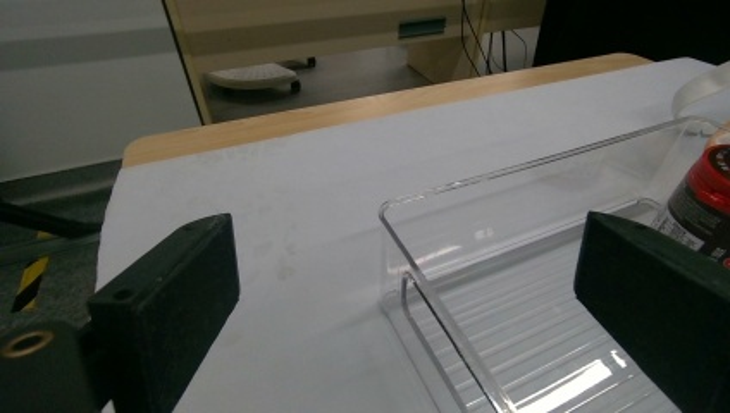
i need the depth for the spot at pixel (376, 45) -> About 1.482 m.
What's the distance from my viewpoint to the spot at pixel (309, 162)? -> About 0.361 m.
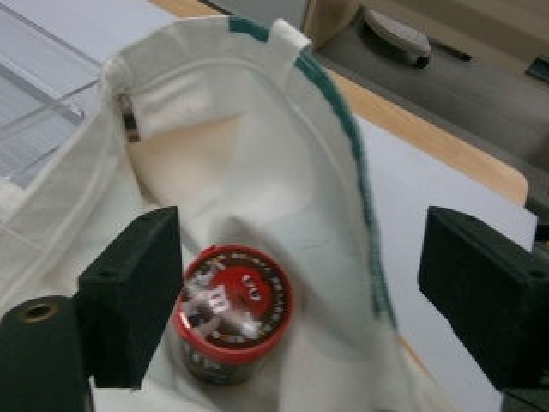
i need the depth for the spot at pixel (107, 278) -> About 0.065 m.
What's the distance from my viewpoint to the spot at pixel (508, 59)? -> About 1.234 m.
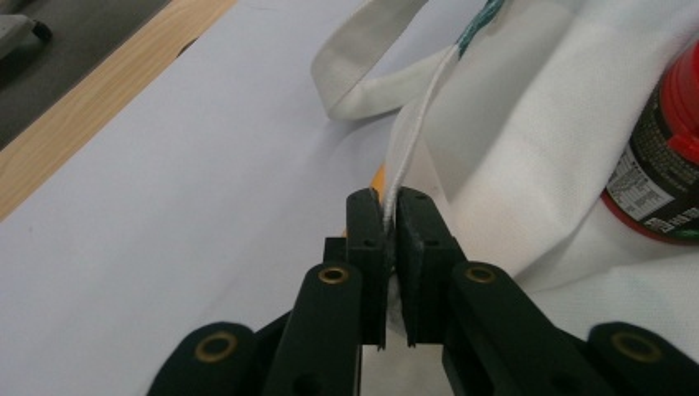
i need the depth for the spot at pixel (99, 274) -> About 0.209 m.
What's the distance from my viewpoint to the spot at pixel (155, 131)? -> About 0.245 m.
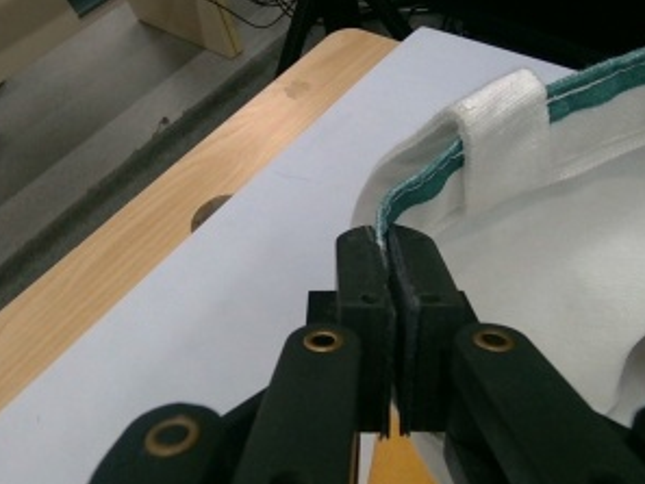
i need the depth for the spot at pixel (570, 46) -> About 1.174 m.
What's the distance from my viewpoint to the spot at pixel (248, 344)? -> About 0.282 m.
